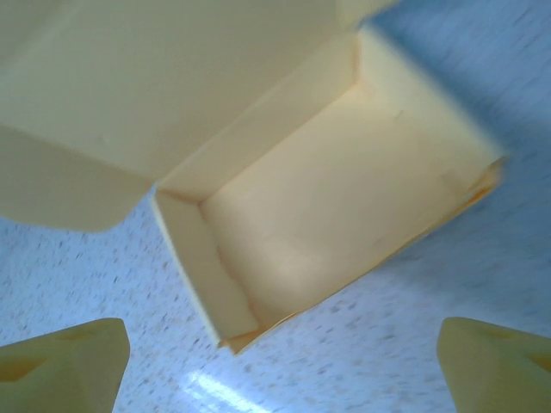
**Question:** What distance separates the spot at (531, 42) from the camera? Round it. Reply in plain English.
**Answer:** That's 7 in.

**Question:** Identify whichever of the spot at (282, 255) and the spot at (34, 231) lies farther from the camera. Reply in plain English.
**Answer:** The spot at (34, 231) is farther.

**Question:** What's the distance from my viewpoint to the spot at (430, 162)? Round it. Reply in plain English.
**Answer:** Depth: 7 in.

